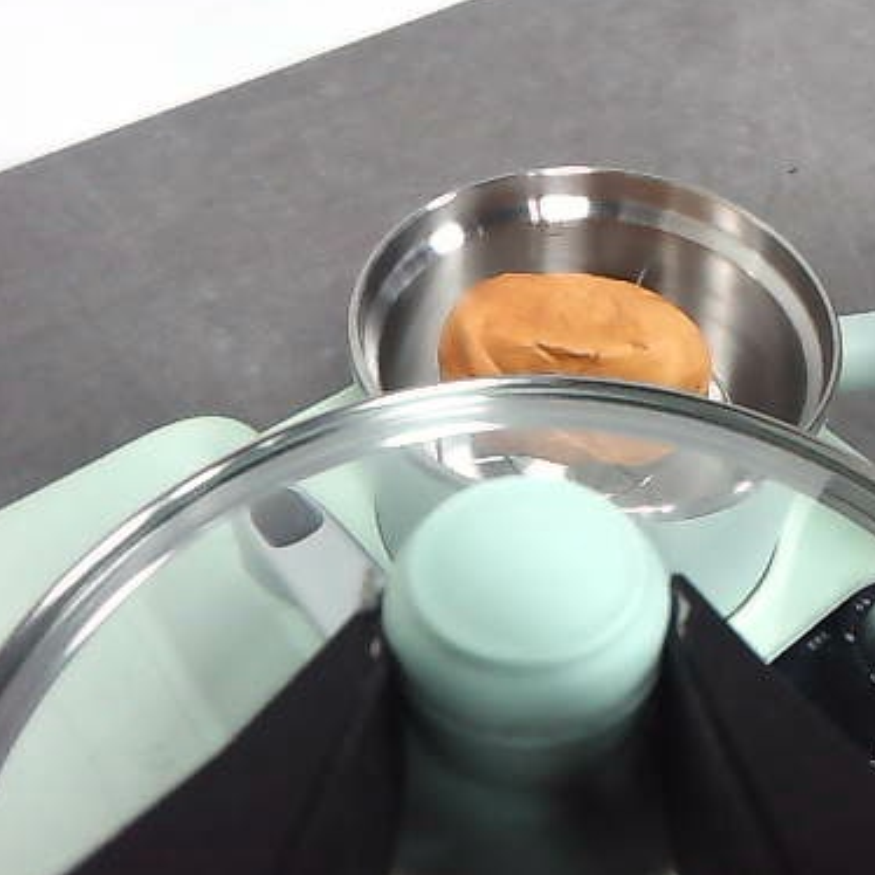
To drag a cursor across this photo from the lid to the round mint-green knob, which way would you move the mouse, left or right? Right.
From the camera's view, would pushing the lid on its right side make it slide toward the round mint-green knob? No.
